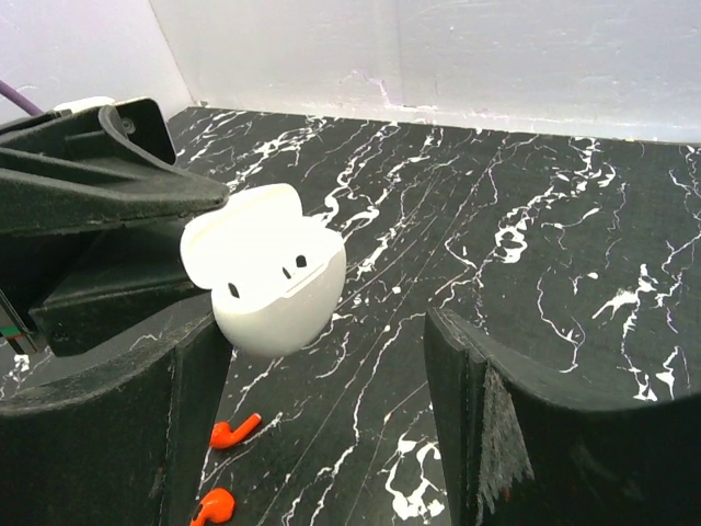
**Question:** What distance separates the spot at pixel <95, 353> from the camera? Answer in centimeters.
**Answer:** 32.6 cm

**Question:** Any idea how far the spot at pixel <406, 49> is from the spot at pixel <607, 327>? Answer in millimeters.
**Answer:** 384 mm

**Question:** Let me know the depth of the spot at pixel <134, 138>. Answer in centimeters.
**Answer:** 24.0 cm

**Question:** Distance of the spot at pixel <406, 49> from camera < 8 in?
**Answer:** No

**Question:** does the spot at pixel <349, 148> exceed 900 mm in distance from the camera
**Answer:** No

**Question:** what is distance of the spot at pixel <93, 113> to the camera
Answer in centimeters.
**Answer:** 18.9 cm

